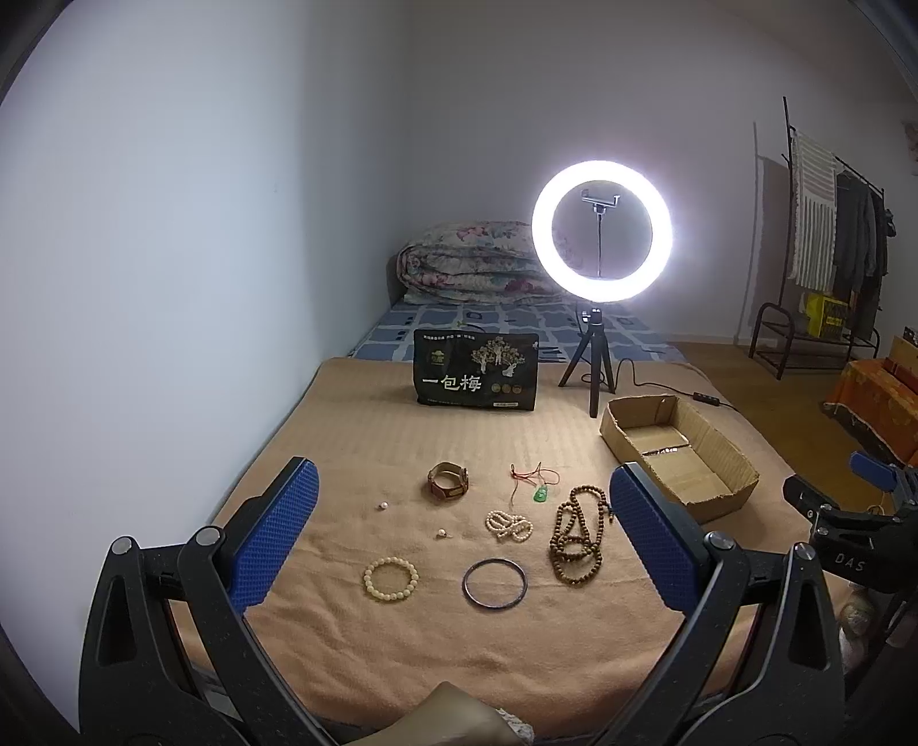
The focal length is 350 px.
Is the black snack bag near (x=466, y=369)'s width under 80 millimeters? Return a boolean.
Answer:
false
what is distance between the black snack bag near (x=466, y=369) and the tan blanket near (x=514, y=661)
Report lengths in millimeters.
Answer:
around 500 millimeters
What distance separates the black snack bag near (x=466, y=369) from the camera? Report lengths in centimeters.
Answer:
around 66 centimeters
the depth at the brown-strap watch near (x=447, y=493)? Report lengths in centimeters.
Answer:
around 45 centimeters
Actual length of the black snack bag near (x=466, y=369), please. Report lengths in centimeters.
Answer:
around 23 centimeters
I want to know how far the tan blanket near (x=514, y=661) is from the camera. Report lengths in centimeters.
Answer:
around 24 centimeters
